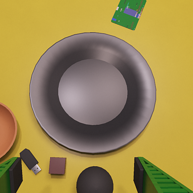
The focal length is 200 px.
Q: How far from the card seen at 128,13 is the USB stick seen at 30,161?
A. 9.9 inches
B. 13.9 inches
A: B
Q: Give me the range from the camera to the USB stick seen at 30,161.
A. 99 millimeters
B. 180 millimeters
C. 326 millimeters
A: C
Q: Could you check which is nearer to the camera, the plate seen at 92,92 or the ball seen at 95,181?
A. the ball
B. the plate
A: A
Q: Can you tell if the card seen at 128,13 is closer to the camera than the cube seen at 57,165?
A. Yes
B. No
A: B
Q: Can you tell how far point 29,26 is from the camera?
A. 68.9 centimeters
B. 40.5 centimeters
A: B
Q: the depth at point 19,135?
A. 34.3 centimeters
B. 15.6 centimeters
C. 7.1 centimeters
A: A
